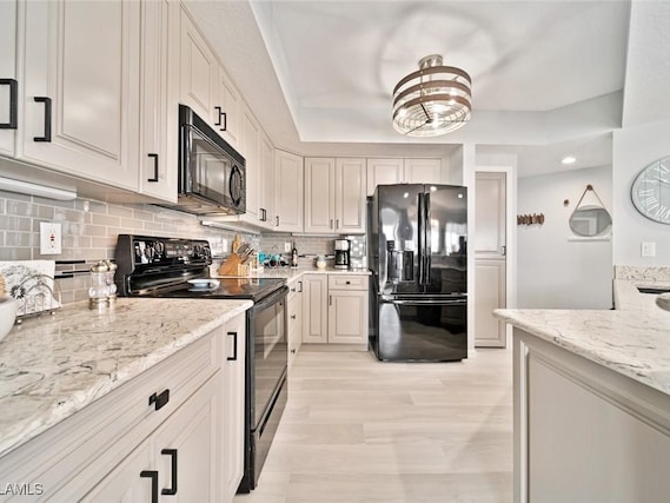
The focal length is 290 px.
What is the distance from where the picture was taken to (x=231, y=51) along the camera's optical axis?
1.71 metres

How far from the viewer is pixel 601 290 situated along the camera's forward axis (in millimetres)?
3873

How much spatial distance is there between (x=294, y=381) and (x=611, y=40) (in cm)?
349

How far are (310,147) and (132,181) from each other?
237cm

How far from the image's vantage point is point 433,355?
2882 mm

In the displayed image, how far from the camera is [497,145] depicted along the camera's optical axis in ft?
9.99

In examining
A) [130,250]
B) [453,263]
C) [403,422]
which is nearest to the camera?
[130,250]

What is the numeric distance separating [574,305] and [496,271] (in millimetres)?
1687

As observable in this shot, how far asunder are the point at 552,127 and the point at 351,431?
339 cm

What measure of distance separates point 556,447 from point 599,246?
4223 millimetres

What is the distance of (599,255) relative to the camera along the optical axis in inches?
153

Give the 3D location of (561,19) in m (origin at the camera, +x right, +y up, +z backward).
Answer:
(1.47, 1.51, -1.86)

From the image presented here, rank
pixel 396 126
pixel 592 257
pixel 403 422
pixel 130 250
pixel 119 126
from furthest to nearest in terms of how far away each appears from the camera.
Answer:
pixel 592 257 > pixel 396 126 > pixel 403 422 > pixel 130 250 > pixel 119 126

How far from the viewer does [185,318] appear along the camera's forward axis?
3.07 feet

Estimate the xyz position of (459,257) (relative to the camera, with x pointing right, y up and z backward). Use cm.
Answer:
(127, -6, -291)

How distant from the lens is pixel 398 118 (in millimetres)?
2155

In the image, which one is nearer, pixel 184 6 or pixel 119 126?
pixel 119 126

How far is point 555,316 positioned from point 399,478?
3.59ft

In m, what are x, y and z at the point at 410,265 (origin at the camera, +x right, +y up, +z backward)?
(0.75, -0.14, -2.88)

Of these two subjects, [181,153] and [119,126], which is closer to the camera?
[119,126]

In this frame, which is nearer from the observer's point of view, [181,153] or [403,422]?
[181,153]

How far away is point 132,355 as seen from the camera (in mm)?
609

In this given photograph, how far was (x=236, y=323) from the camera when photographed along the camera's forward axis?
1.24 m
